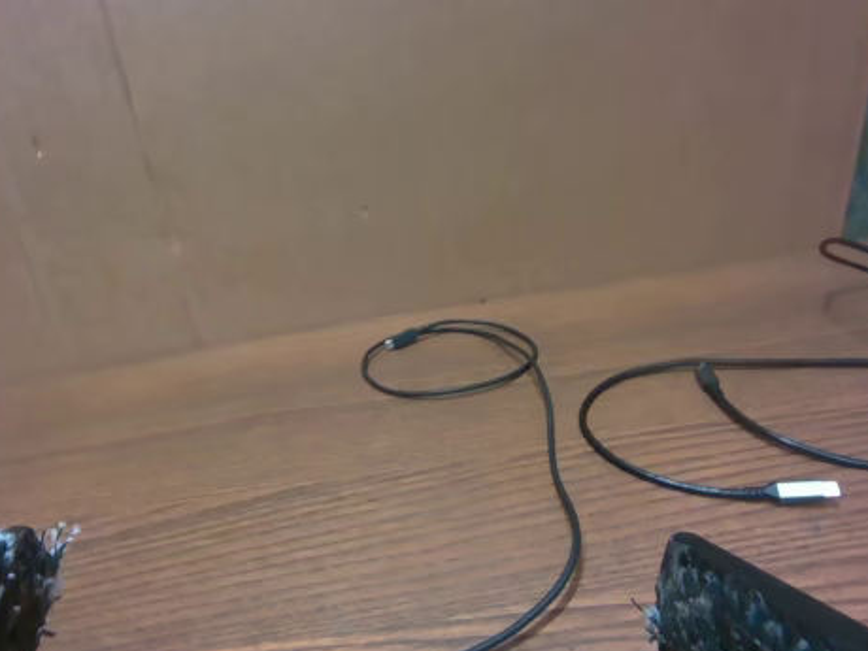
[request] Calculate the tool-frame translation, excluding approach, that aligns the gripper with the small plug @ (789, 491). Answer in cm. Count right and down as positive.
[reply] (22.6, 13.8)
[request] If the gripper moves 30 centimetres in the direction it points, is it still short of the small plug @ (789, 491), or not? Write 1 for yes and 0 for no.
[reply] 0
